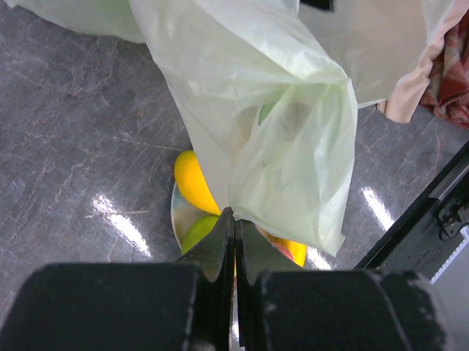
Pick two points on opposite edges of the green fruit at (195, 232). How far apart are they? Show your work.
Real span ≈ 5.4 cm
Edge pixels: (181, 247), (213, 215)
Apparent span = √((213 − 181)² + (247 − 215)²) = 45 px
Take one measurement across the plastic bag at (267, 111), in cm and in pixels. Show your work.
Real span ≈ 8.8 cm
Edge pixels: (193, 144), (347, 77)
Apparent span = √((347 − 193)² + (144 − 77)²) = 168 px
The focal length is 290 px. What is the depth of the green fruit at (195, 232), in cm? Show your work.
Distance = focal length × real span ÷ apparent span = 290 × 5.4 ÷ 45 = 34.8 cm
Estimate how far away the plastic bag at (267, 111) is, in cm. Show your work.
Distance = focal length × real span ÷ apparent span = 290 × 8.8 ÷ 168 = 15.2 cm
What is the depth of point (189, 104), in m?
0.16
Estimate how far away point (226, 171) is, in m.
0.15
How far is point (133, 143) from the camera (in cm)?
31.9
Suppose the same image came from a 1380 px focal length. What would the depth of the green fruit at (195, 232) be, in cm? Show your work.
Distance = focal length × real span ÷ apparent span = 1380 × 5.4 ÷ 45 = 165.6 cm
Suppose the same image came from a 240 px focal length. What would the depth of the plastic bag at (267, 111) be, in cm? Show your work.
Distance = focal length × real span ÷ apparent span = 240 × 8.8 ÷ 168 = 12.6 cm
